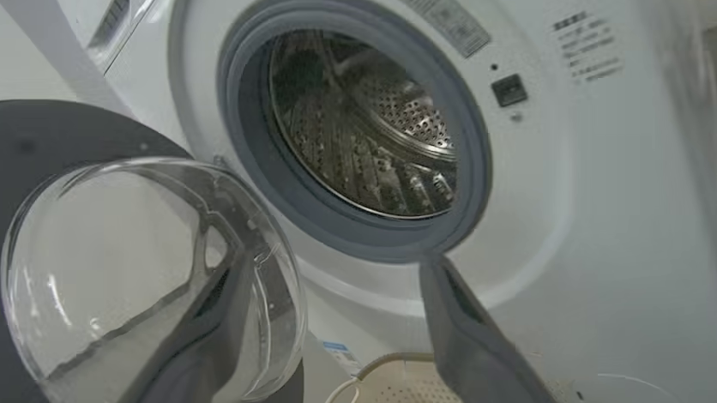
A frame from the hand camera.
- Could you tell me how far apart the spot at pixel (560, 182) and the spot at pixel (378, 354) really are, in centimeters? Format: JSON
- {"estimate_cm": 43.0}
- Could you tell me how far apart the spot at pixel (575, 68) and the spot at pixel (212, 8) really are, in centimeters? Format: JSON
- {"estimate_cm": 32.8}
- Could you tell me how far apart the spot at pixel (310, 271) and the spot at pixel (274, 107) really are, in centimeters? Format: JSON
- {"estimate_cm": 23.6}
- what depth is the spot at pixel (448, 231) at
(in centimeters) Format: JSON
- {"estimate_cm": 44.7}
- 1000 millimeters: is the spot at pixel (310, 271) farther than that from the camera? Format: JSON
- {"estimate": false}
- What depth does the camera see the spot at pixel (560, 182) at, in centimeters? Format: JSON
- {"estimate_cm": 34.4}
